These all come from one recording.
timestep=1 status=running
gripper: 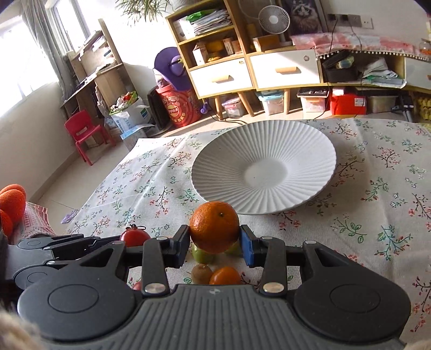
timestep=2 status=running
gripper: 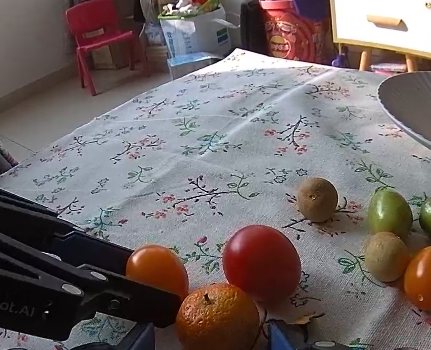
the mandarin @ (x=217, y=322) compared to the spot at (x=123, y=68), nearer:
the mandarin @ (x=217, y=322)
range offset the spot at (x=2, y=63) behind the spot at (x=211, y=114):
162 cm
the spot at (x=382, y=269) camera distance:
16 cm
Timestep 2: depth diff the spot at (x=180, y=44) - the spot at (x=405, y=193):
141 cm
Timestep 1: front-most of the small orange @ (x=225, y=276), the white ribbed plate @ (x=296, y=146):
the small orange
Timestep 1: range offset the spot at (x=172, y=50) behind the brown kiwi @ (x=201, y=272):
92 cm
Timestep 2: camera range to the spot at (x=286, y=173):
27 cm
